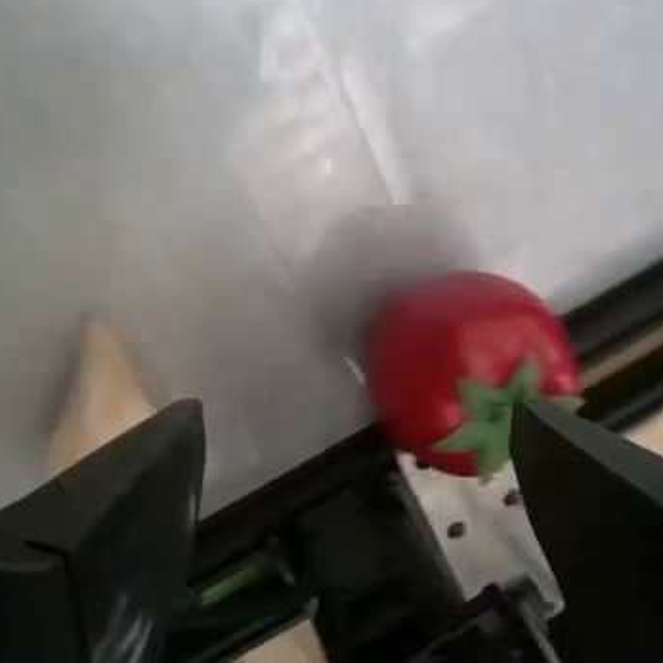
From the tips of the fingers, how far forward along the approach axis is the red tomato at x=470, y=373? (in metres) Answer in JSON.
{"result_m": 0.084}

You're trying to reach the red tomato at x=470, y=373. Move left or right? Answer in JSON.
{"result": "right"}

